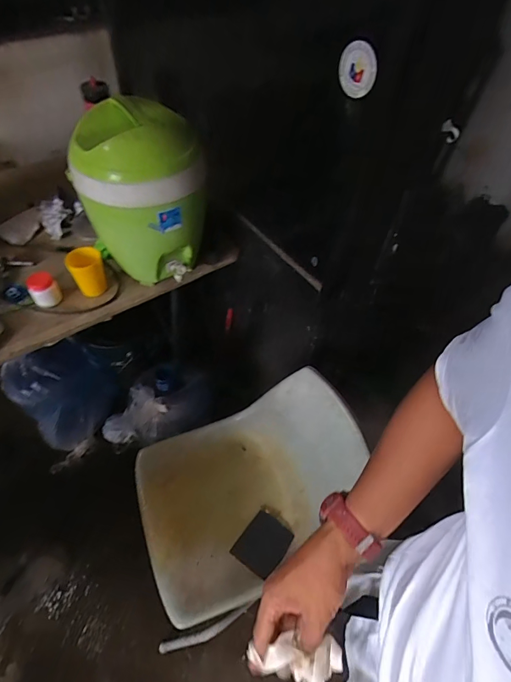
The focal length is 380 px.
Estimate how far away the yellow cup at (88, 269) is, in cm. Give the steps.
Edges: (77, 248), (100, 295)
Real size: about 13.2 cm
Size in pixels = sqrt((100 - 77)^2 + (295 - 248)^2) = 52 px
Distance from the camera = focal length * real size / size in pixels = 380 * 13.2 / 52 = 96.5 cm
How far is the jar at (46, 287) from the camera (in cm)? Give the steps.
Edges: (35, 272), (52, 307)
Real size: about 9.4 cm
Size in pixels = sqrt((52 - 35)^2 + (307 - 272)^2) = 39 px
Distance from the camera = focal length * real size / size in pixels = 380 * 9.4 / 39 = 91.6 cm
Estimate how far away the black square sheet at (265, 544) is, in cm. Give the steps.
Edges: (282, 520), (246, 567)
Real size: about 16.0 cm
Size in pixels = sqrt((282 - 246)^2 + (567 - 520)^2) = 59 px
Distance from the camera = focal length * real size / size in pixels = 380 * 16.0 / 59 = 103.1 cm
